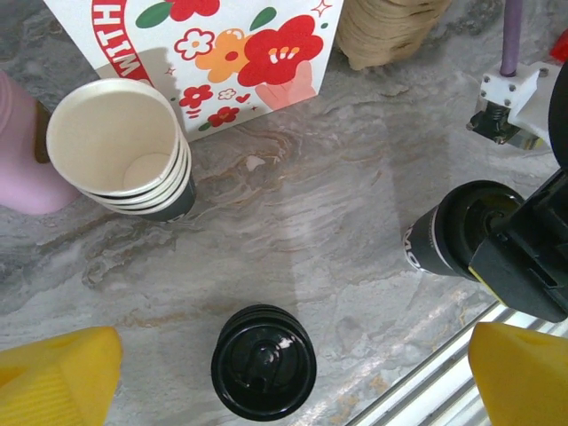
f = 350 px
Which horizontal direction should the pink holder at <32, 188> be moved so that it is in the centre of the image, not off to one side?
Right
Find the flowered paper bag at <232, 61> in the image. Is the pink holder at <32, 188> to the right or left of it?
Left
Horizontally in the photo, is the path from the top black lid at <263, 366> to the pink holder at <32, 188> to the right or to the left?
Left
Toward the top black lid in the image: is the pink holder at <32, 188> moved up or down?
Down
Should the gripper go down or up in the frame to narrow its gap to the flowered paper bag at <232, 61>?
Up
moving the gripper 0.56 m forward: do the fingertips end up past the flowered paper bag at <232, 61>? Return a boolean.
True
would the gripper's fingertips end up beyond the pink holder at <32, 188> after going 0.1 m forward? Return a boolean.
False
